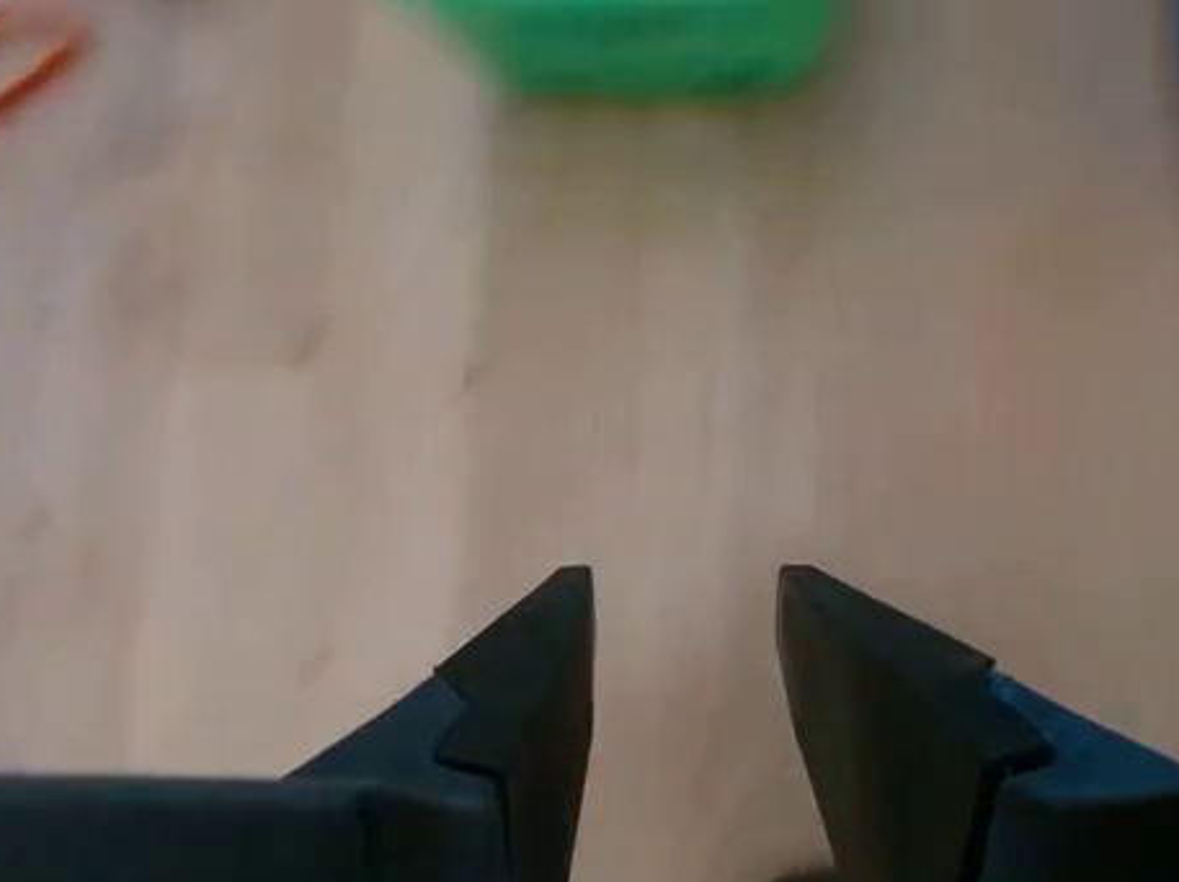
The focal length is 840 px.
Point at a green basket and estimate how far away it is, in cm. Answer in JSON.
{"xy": [561, 47], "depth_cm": 22.0}
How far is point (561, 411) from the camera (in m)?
0.228
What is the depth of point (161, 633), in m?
0.235
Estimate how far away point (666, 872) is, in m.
0.202
